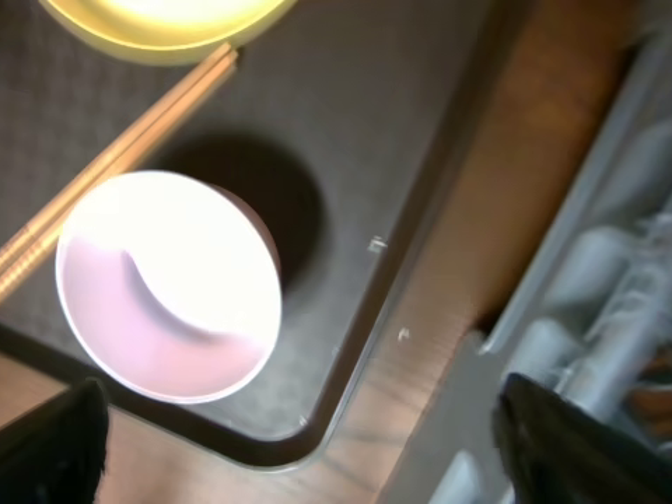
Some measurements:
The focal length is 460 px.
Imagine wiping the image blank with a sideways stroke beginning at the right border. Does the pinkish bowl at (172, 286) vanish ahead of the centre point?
No
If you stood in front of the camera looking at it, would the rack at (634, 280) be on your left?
Yes
